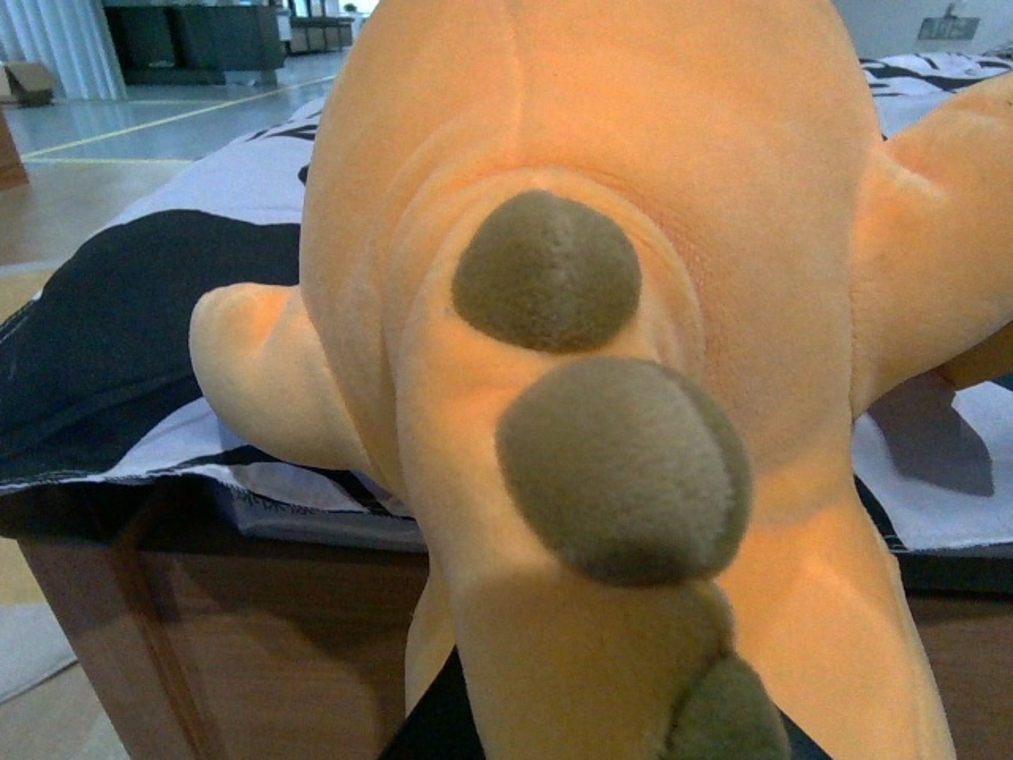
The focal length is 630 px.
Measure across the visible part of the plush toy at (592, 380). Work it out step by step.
Real size ≈ 13.5 cm
Endpoints: (200, 380), (901, 380)
Apparent size = 901 - 200 = 701 px
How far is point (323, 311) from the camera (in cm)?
11.1
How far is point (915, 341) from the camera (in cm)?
11.0
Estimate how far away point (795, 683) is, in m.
0.097
